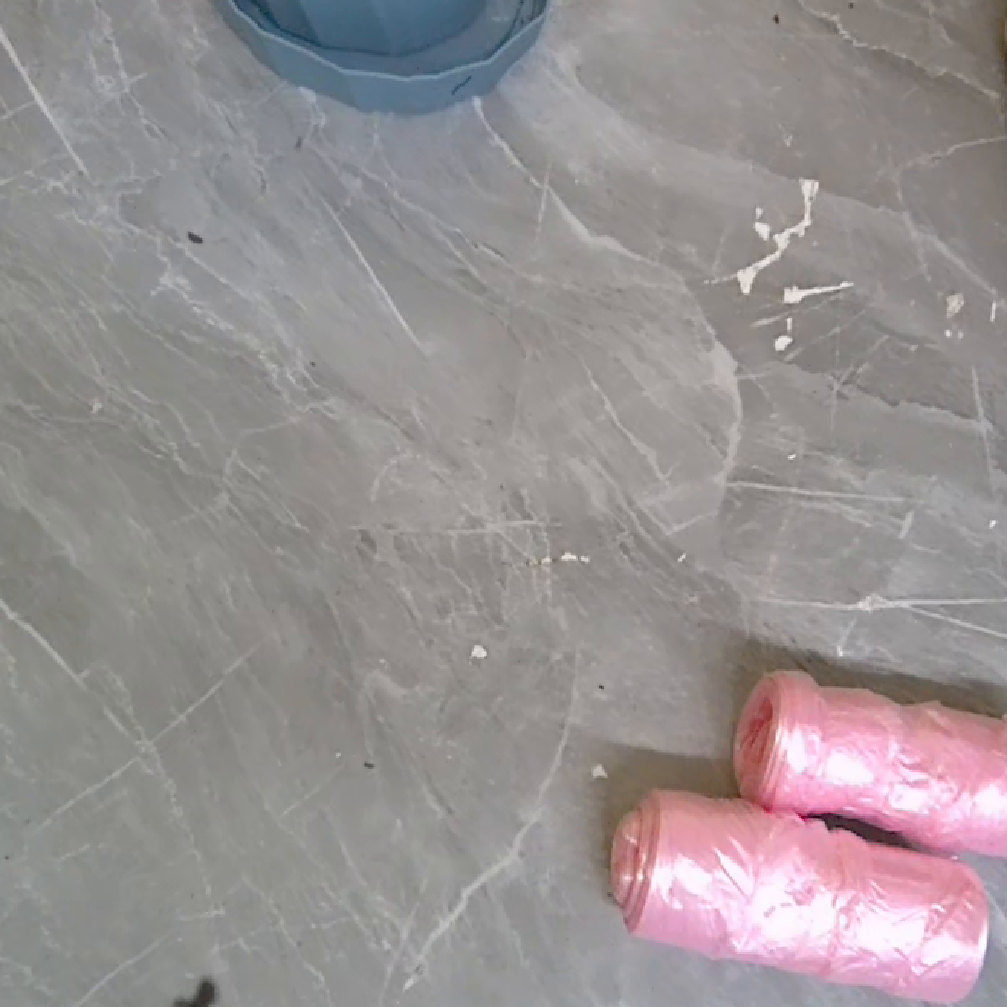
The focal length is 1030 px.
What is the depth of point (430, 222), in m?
0.362
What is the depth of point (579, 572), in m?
0.329
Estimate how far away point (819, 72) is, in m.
0.417
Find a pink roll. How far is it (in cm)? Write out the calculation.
Location: (761, 887)
Opposite edges: (611, 850), (985, 944)
Span in the image = sqrt((985 - 611)**2 + (944 - 850)**2) = 386 px
Actual span ~ 10.3 cm
Depth = focal length * actual span / span in the image = 1030 * 10.3 / 386 = 27.5 cm
